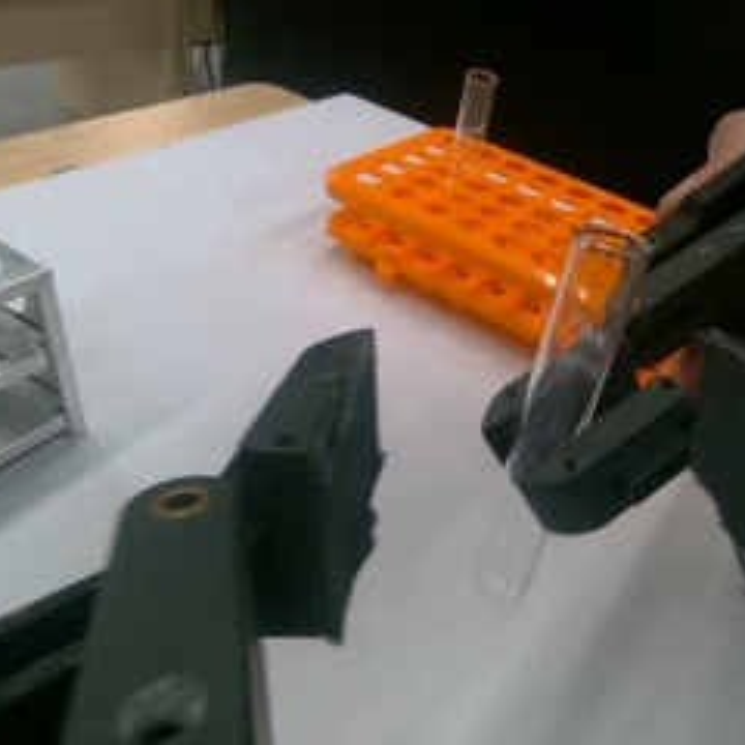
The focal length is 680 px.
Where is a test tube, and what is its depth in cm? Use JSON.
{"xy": [606, 249], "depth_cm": 12.8}
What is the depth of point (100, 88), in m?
1.868
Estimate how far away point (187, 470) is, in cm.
25.7
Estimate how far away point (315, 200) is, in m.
0.440
